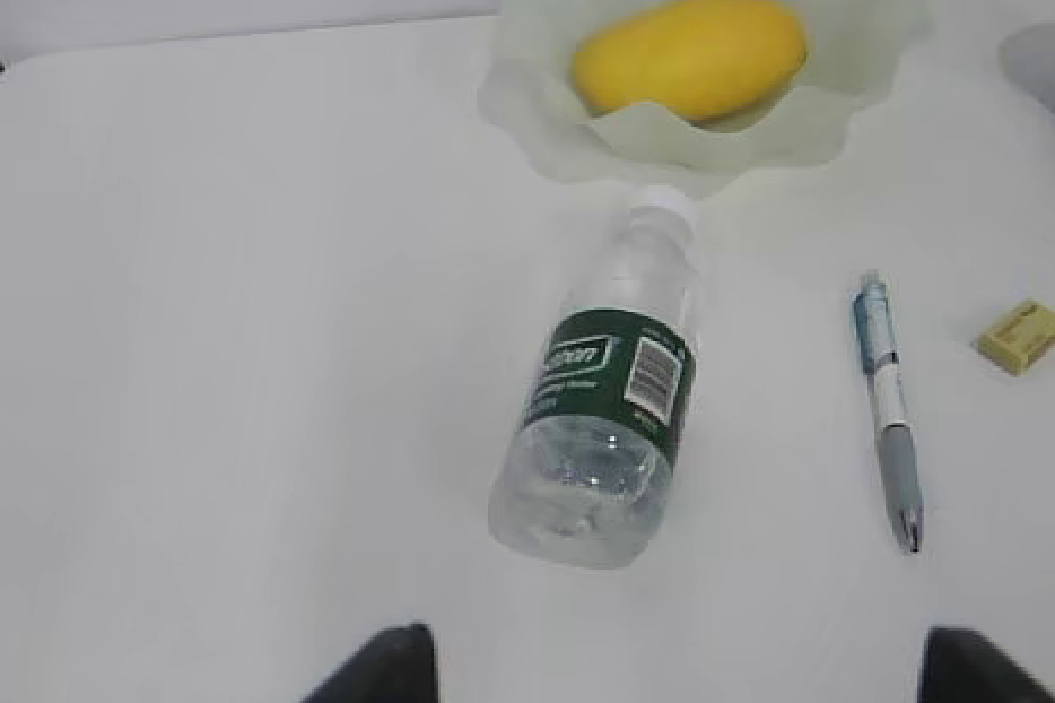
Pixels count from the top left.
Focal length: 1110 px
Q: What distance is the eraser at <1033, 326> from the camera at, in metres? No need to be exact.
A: 0.46m or so.
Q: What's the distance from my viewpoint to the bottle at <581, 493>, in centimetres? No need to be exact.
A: It's roughly 39cm from the lens.
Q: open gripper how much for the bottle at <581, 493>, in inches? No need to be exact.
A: Just about 2in.
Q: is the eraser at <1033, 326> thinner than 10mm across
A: No
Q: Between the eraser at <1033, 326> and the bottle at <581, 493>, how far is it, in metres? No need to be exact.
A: About 0.21m apart.
